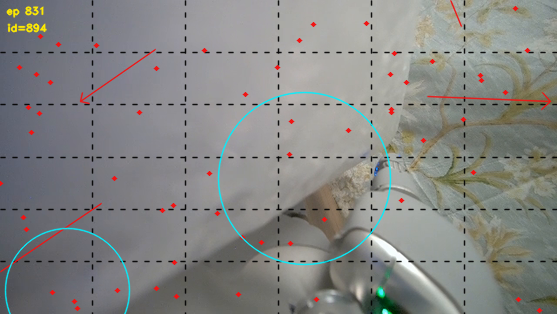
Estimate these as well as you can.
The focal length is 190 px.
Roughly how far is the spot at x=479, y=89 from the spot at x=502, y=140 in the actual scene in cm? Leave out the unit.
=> 9
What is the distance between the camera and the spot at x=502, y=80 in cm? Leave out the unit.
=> 34
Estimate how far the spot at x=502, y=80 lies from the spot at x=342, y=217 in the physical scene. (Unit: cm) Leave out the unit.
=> 37
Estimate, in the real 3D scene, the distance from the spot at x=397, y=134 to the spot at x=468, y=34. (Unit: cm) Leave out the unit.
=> 22
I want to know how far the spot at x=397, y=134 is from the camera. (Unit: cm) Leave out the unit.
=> 43
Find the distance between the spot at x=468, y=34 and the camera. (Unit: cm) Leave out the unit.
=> 39
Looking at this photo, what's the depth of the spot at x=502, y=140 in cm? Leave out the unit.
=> 33
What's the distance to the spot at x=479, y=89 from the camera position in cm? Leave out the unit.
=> 36
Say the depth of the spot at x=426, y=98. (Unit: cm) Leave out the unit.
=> 40
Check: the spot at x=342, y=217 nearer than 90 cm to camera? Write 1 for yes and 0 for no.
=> 1
